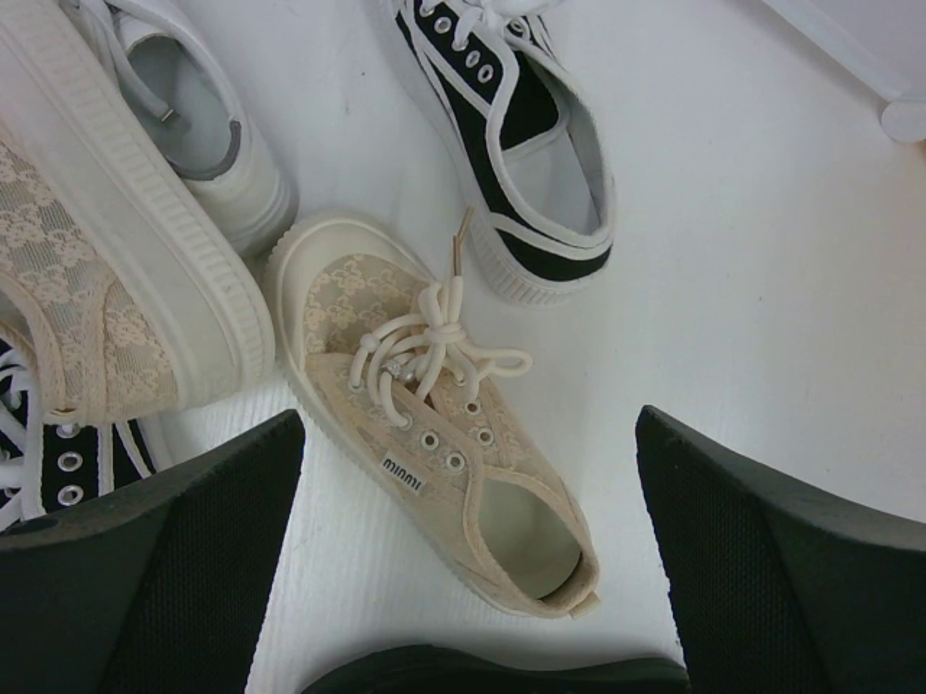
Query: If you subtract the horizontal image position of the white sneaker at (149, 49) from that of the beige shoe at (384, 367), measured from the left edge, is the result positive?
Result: yes
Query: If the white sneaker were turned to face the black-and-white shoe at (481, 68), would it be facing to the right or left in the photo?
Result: right
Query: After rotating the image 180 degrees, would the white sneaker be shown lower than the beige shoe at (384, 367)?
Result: yes
